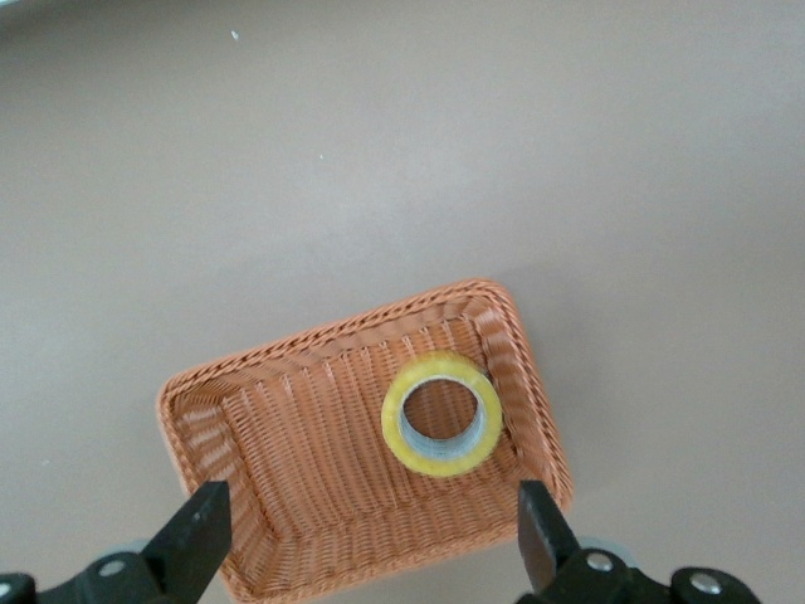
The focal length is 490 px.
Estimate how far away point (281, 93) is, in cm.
48.1
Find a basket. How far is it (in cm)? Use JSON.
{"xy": [278, 420], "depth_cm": 50.1}
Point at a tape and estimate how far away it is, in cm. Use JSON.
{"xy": [429, 456], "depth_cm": 45.3}
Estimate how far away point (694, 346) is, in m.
0.492
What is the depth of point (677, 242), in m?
0.486
